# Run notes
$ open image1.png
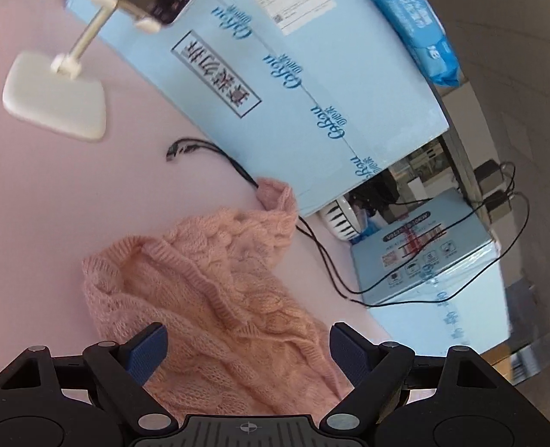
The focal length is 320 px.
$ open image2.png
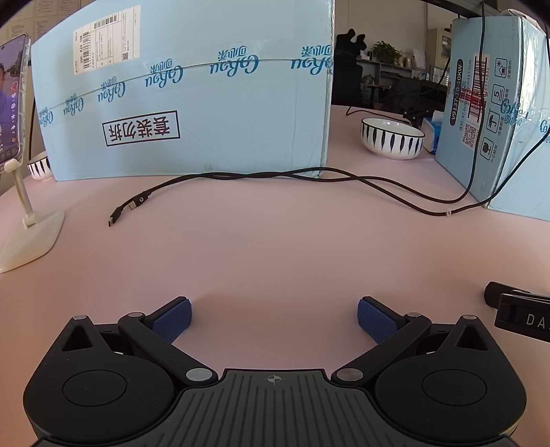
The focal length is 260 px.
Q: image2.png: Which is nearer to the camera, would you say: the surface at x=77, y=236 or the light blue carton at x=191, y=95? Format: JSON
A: {"result": "surface at x=77, y=236"}
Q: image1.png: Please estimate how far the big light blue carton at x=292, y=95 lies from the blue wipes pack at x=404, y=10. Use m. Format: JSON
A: {"result_m": 0.174}
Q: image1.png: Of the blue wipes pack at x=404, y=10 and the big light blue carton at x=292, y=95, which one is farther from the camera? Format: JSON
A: {"result": "big light blue carton"}
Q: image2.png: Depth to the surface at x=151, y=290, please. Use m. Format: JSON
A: {"result_m": 0.161}
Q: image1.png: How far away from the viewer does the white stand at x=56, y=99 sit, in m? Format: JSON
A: {"result_m": 0.197}
